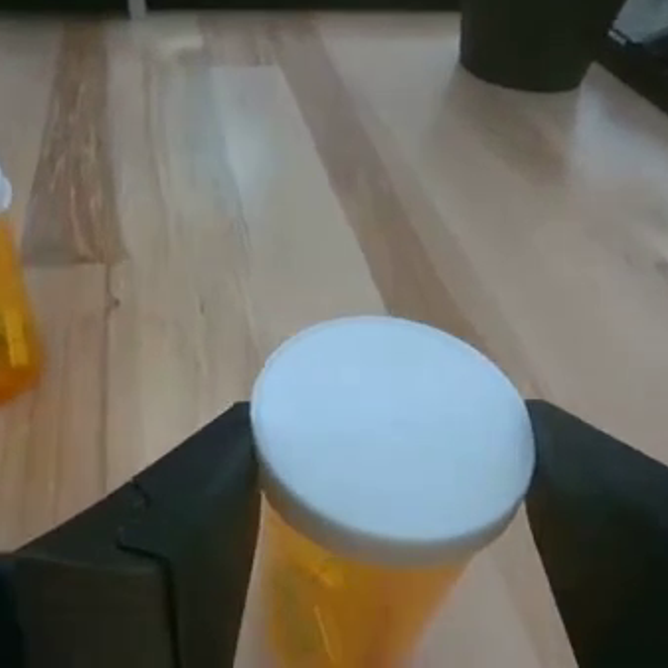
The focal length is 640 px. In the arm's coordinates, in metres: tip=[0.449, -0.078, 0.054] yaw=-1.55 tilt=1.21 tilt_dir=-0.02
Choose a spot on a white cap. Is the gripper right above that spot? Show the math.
White cap: pixel (388, 412)
Going straight down, the gripper lands at: (392, 425)
Offset right in the image ≈ -0.003 m
Offset up in the image ≈ -0.007 m, after correcting for the viewing angle (in raw pixels, the point is above the landing spot)
Image right, in the arm's axes = (cos(yaw), sin(yaw)) = (cos(-1.55), sin(-1.55)) = (0.021, -1.000)
Image up, in the arm's axes = (-sin(yaw), cos(yaw)) = (1.000, 0.021)
Move = offset right · image right + offset up · image up = -0.003 · (0.021, -1.000) + (-0.007) · (1.000, 0.021) = (-0.007, 0.003) m
New position = tip + move = (0.449, -0.078) + (-0.007, 0.003) = (0.442, -0.075) m
Distance to move = √((-0.007)² + 0.003²) = 0.008 m
Lined up (within 0.02 m)? 0.008 < 0.02, so yes
